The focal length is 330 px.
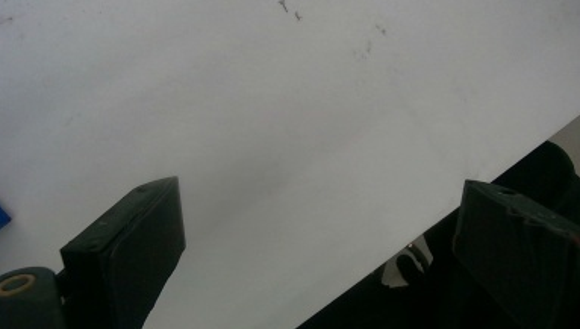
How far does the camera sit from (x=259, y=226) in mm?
189

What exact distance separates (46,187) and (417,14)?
232 millimetres

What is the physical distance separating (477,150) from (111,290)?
22.4 centimetres

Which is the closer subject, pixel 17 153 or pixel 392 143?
pixel 17 153

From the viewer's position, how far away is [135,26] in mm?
171

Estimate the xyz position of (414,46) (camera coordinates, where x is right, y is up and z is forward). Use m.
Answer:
(0.076, 0.073, 0.205)

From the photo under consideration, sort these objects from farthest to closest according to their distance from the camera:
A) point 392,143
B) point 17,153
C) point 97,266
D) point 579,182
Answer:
point 579,182 → point 392,143 → point 17,153 → point 97,266

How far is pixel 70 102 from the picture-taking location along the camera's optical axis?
0.166 m

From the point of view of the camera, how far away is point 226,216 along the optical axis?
0.185 meters

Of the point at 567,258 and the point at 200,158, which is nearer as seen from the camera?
the point at 567,258

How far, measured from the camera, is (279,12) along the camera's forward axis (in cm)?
18.7

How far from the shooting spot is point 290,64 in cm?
18.9

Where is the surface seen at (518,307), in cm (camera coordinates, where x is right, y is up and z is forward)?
(5.0, -3.1, 7.2)

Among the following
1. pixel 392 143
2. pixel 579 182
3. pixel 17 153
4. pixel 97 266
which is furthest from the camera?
pixel 579 182

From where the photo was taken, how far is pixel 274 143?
0.189 meters

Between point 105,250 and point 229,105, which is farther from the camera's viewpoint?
point 229,105

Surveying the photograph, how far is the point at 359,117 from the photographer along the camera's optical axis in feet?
0.652

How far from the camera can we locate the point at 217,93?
0.594 ft

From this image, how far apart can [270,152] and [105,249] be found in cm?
13.1

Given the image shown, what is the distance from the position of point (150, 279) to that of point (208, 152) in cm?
10.9

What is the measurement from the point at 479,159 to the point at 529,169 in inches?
7.36

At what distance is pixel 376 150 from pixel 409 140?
23 millimetres

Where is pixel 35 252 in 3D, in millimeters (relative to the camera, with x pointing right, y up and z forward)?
(-131, -45, 165)
